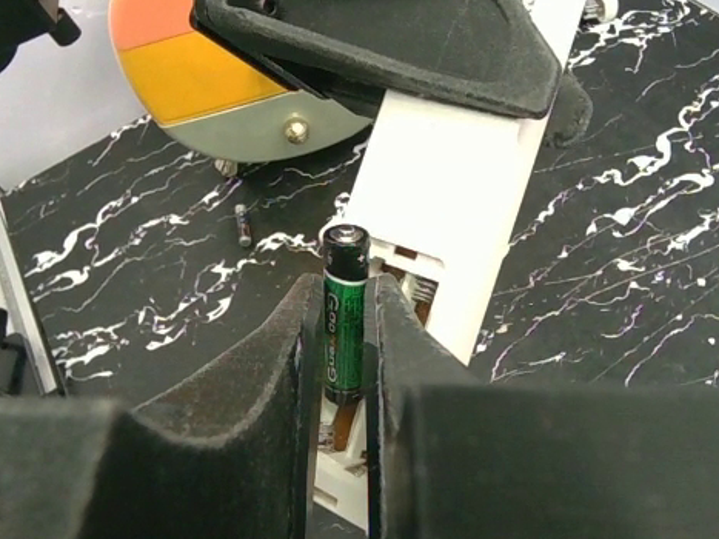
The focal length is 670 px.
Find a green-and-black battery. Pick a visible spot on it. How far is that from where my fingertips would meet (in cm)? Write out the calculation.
Where the fingertips would meet: pixel (344, 289), depth ≈ 14.9 cm
Green-and-black battery: pixel (345, 314), depth ≈ 14.6 cm
Forward = object depth - fingertip depth = 14.6 - 14.9 = -0.3 cm
Right of the fingertips ≈ 0.0 cm
Down from the fingertips ≈ 0.5 cm
Distance = √(forward² + right² + down²) = √((-0.3)² + 0.0² + 0.5²) = 0.6 cm
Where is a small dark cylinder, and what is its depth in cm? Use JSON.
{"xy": [242, 224], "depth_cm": 60.8}
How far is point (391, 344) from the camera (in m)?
0.100
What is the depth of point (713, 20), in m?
0.669
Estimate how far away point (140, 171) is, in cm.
67.5
